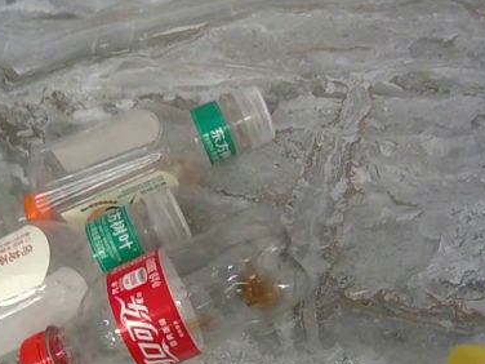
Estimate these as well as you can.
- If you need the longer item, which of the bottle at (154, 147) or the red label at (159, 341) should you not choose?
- the red label
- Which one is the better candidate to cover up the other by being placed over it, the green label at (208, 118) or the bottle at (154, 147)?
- the bottle
